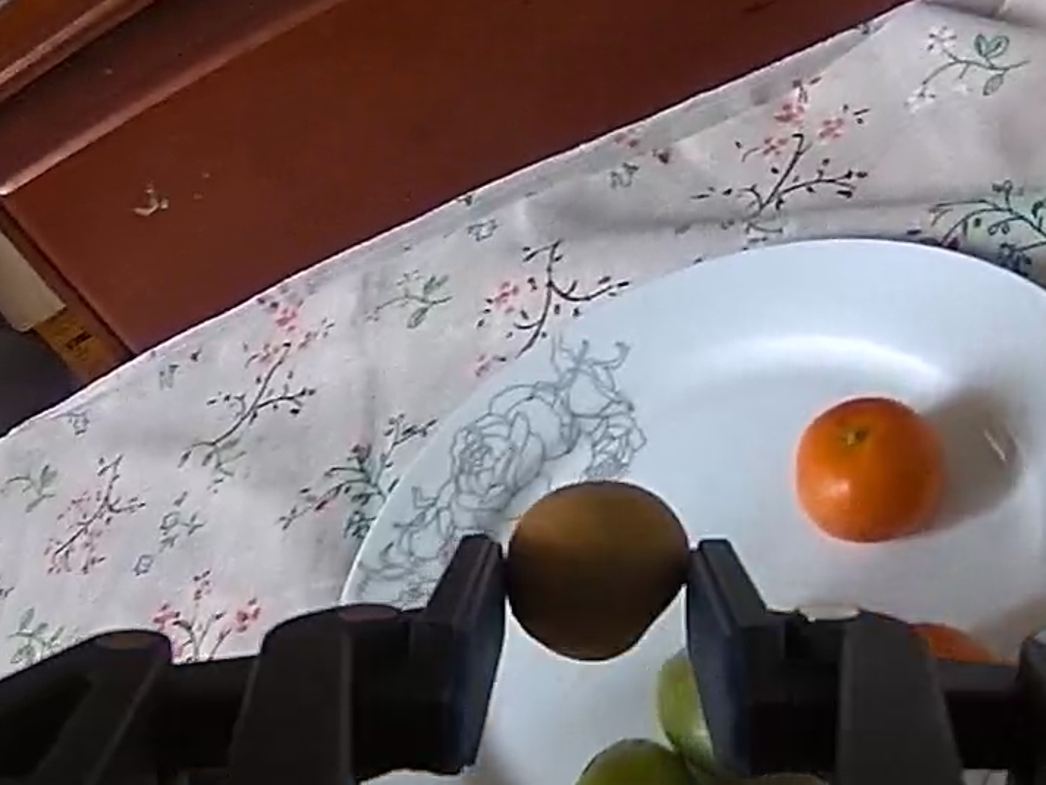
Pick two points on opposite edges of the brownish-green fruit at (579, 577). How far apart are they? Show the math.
True size ≈ 2.5 cm
Opposite edges: (531, 636), (651, 493)
Apparent size = √((651 − 531)² + (636 − 493)²) = 187 px
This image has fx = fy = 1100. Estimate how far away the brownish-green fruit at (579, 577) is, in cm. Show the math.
Distance from the camera = focal length × true size ÷ apparent size = 1100 × 2.5 ÷ 187 = 14.7 cm
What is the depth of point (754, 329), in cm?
29.6
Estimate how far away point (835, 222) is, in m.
0.311
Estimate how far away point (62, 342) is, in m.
0.607
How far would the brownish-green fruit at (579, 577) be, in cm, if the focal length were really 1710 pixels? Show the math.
Distance from the camera = focal length × true size ÷ apparent size = 1710 × 2.5 ÷ 187 = 22.9 cm
